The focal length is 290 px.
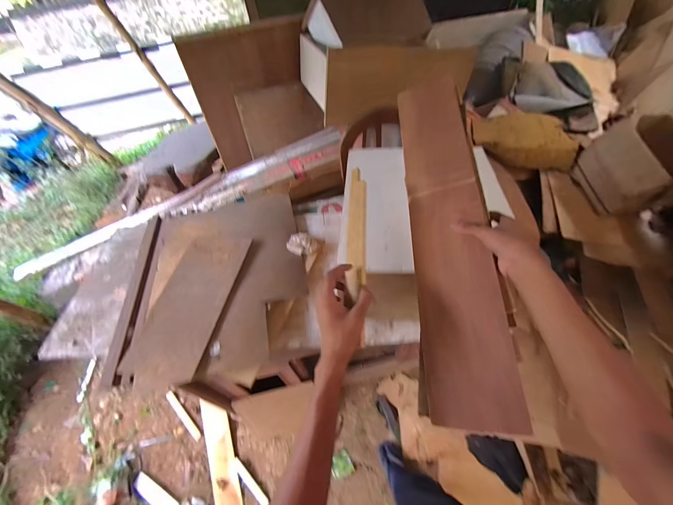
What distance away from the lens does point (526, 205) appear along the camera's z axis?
3.296 feet

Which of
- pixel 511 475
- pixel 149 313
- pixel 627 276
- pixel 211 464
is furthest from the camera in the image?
pixel 211 464

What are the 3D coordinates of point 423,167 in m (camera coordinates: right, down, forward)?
(0.177, -0.173, 0.589)

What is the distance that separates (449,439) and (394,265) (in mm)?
1174

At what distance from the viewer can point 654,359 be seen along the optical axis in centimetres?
99.6

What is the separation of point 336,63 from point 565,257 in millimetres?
1096

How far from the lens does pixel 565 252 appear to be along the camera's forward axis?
3.400ft

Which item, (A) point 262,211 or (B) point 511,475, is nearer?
(A) point 262,211

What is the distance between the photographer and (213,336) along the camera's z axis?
708mm

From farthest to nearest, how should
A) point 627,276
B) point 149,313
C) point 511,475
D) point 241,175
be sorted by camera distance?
1. point 241,175
2. point 511,475
3. point 627,276
4. point 149,313

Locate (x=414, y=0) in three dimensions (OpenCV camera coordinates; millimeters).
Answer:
(346, -1120, 1278)

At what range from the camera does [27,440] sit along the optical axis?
1.65m

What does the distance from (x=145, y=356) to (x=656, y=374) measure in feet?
5.30

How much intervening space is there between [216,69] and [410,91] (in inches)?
46.30

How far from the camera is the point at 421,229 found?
0.53m

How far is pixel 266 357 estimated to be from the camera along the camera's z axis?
689mm

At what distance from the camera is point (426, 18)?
1361 mm

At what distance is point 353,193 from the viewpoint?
1.768 ft

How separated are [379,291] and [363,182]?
26.9 cm

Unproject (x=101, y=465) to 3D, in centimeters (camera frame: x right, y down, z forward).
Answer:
(-121.9, 110.3, 149.1)

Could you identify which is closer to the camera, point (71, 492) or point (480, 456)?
point (480, 456)

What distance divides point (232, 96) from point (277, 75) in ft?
0.88
